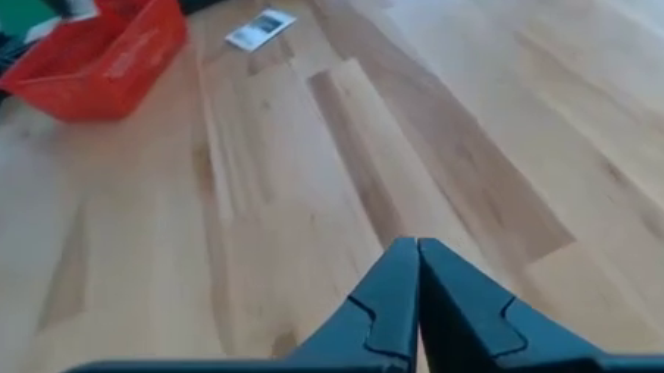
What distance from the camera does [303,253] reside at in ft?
0.91

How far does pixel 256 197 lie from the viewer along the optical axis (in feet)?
1.05

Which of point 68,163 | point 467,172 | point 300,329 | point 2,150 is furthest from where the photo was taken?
point 2,150

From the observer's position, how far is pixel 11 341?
0.31 metres

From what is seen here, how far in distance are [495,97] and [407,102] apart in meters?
0.06

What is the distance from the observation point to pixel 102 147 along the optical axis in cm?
42.6

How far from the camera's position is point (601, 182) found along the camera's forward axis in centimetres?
23.8

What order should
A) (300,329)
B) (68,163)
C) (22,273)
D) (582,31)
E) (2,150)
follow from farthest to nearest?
1. (2,150)
2. (68,163)
3. (22,273)
4. (582,31)
5. (300,329)

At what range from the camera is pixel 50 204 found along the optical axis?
395 mm

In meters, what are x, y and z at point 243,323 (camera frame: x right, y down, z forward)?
(-0.047, 0.073, 0.261)

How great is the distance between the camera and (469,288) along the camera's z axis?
0.08 m

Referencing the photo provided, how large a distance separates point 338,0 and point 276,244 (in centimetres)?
27.9

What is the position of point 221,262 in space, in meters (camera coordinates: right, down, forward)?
(-0.066, 0.045, 0.295)

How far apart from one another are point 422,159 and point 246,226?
118 mm

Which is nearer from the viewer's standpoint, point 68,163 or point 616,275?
point 616,275

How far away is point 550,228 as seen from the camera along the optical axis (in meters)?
0.23

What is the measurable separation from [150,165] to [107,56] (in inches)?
4.20

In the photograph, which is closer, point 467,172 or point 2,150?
point 467,172

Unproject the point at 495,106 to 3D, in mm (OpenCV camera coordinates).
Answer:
(106, -52, 299)

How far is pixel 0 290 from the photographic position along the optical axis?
13.68 inches

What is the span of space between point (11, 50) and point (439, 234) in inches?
22.47

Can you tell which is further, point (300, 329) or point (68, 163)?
point (68, 163)

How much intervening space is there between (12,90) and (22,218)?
0.12 meters
